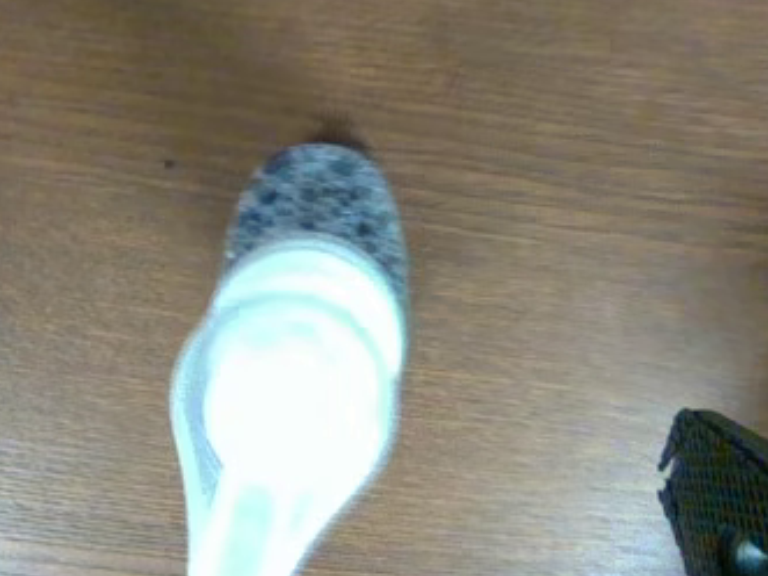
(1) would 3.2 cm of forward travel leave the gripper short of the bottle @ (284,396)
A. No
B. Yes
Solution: A
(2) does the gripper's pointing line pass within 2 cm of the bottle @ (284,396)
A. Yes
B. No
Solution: A
